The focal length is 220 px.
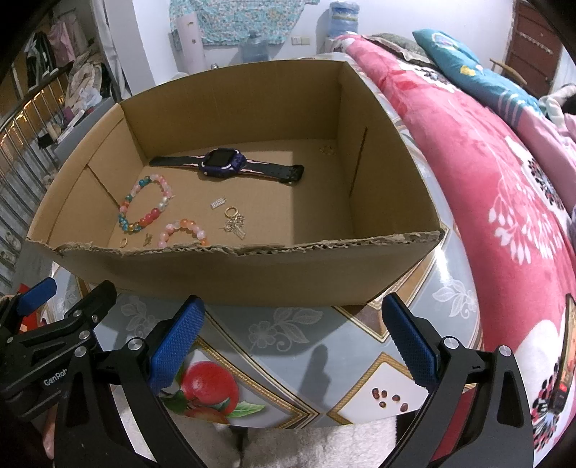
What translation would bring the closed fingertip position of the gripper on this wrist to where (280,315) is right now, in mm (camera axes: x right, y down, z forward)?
(-12, 26, 41)

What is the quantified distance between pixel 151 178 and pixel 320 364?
0.995 feet

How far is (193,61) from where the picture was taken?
4.538 feet

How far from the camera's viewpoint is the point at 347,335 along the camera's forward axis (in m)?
0.16

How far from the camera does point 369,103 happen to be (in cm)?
13.6

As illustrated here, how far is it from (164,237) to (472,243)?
330mm

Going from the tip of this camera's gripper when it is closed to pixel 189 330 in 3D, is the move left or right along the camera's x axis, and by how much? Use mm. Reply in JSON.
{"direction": "left", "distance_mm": 48}

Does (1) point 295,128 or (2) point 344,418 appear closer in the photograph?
(2) point 344,418

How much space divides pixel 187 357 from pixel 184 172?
0.22 metres

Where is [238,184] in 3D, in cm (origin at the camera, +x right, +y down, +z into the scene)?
(-6.3, -6.0, 24.4)

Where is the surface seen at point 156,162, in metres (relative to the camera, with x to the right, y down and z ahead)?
(-0.207, -0.112, 0.278)

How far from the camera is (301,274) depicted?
0.10 metres

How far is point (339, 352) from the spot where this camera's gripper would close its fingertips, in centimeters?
6.6

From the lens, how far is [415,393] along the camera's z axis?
12.7 centimetres

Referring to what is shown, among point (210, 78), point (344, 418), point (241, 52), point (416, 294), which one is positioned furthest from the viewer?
point (241, 52)

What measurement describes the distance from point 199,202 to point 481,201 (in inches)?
12.91

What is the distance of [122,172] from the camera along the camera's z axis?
0.24 m

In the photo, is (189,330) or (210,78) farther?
(210,78)

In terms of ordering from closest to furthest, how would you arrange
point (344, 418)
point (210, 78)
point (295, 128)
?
point (344, 418), point (210, 78), point (295, 128)

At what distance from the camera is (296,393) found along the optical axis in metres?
0.14

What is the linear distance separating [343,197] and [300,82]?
0.14 m

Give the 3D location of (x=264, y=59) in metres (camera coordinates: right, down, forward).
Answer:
(-0.275, -1.635, 1.558)

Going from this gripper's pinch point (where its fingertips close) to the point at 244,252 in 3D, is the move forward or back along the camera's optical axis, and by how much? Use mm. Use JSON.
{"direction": "back", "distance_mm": 51}

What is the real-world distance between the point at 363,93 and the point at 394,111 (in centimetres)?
22.3

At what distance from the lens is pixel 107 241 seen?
213 mm

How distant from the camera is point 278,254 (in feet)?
0.26

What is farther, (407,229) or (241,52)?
(241,52)
